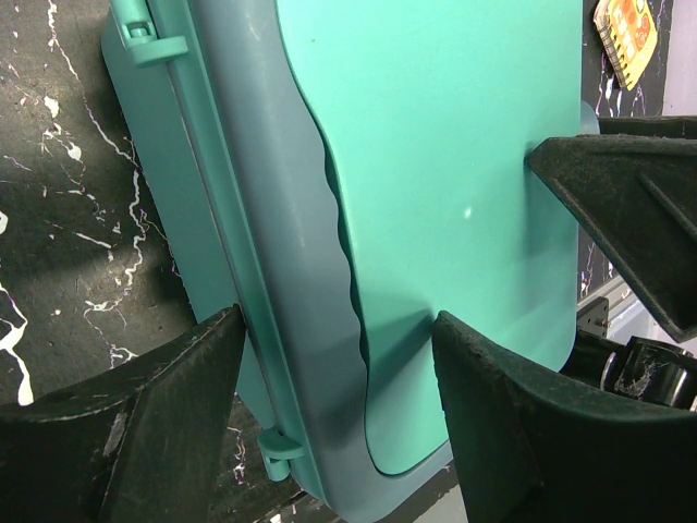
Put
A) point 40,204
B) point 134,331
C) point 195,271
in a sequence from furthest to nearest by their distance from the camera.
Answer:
point 134,331
point 40,204
point 195,271

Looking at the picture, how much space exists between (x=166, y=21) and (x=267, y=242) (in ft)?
0.188

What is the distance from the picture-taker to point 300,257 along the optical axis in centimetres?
11.2

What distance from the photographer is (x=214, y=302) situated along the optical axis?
17.5 centimetres

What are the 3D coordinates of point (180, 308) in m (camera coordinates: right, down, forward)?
(-0.096, 0.026, 0.254)

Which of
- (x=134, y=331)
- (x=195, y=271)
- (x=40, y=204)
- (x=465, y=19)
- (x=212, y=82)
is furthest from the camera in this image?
(x=134, y=331)

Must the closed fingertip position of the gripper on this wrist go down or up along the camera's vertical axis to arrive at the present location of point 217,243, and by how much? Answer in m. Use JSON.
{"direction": "up", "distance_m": 0.025}

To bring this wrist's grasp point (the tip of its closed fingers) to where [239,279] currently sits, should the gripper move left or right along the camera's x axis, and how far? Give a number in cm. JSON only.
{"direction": "left", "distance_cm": 2.7}

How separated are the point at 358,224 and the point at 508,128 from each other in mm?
72

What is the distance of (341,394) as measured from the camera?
0.130 metres

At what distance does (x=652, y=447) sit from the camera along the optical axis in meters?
0.046

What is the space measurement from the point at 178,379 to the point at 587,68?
50.3cm

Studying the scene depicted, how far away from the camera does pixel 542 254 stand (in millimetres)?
180

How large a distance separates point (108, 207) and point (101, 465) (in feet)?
0.622

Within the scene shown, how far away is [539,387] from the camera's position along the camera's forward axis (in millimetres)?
80

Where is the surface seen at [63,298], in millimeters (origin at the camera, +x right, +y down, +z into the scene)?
(-143, 17, 218)

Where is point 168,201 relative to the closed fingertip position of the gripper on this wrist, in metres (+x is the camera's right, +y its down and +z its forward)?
(-0.070, -0.045, 0.029)

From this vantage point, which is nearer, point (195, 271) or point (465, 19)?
point (465, 19)

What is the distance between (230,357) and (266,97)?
7.7 cm

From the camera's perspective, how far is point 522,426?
73mm

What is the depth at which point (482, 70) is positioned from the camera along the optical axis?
0.448 ft

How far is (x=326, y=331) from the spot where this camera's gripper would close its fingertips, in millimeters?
28

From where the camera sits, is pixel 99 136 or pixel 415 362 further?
pixel 99 136

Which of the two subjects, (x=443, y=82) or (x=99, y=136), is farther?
(x=99, y=136)

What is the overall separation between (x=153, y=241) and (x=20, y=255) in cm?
6.1

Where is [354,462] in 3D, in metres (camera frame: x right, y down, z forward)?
(0.005, 0.064, 0.138)

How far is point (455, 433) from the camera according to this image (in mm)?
116
